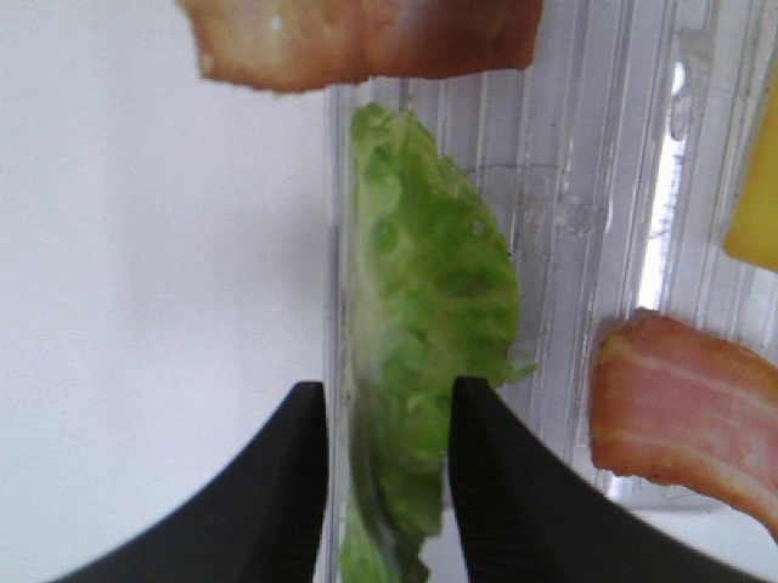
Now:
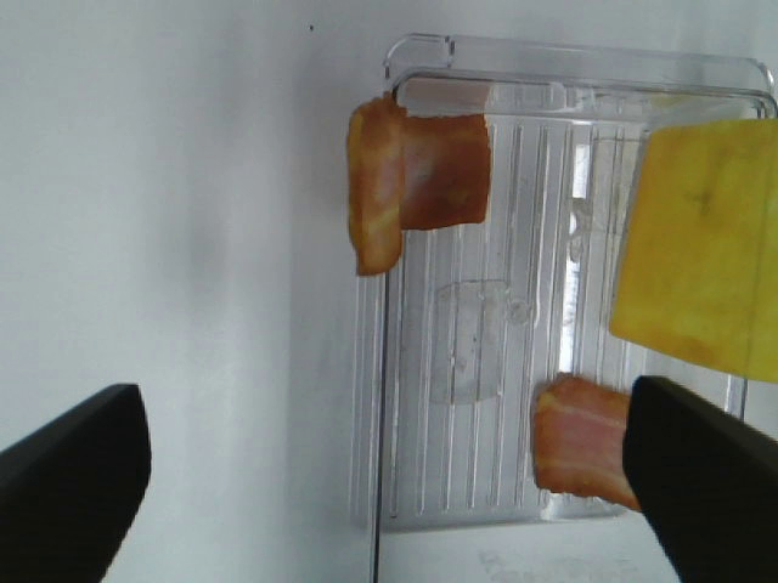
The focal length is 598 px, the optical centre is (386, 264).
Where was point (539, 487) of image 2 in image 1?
[596, 467]
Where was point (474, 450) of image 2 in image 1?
hidden
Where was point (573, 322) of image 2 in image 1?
[667, 234]
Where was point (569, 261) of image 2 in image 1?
[668, 139]
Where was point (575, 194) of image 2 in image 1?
[688, 24]
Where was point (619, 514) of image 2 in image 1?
[713, 510]
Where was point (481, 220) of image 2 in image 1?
[527, 64]
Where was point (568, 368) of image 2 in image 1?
[653, 303]
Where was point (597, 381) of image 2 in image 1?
[697, 324]
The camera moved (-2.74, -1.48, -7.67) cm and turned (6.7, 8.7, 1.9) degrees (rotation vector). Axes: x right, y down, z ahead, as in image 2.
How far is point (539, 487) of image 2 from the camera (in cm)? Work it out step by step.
Match in image 1: (596, 467)
Lens distortion: small
Without the rotation = (596, 467) rotated by (-6.7, -8.7, -1.9) degrees = (513, 532)
Shift in y = 532 − 487 = 45 px
Pixels from centre = 532 − 264 = 268 px
Depth = (focal length × move down − pixels from centre × move ahead) / shift = (598 × (-1.48) − 268 × (-7.67)) / 45 = (-885.04 − (-2055.56)) / 45 = 1170.52 / 45 = 26.0 cm
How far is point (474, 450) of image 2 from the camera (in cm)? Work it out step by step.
Match in image 1: hidden, so can't triangulate
Depth by eye ≈ 25.3 cm
